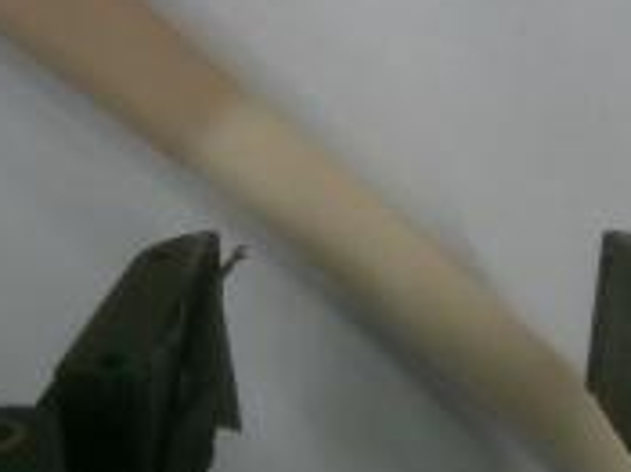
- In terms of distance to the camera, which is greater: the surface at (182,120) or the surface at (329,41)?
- It would be the surface at (329,41).
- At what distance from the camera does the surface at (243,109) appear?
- Depth: 11.6 centimeters.
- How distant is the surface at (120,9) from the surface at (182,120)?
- approx 1.9 centimeters
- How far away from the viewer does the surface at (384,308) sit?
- Depth: 12.1 centimeters.
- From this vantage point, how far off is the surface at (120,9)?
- Depth: 11.6 centimeters.
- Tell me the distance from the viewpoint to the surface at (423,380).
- It's about 12.9 centimeters away.
